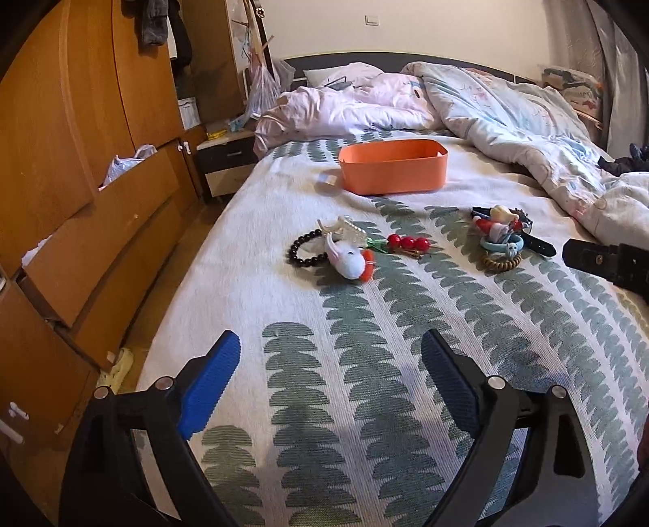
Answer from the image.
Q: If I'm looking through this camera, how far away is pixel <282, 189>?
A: I'd estimate 0.483 meters.
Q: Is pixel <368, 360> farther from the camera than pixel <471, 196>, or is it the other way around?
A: pixel <471, 196>
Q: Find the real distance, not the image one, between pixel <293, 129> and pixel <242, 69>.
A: approx 0.970 meters
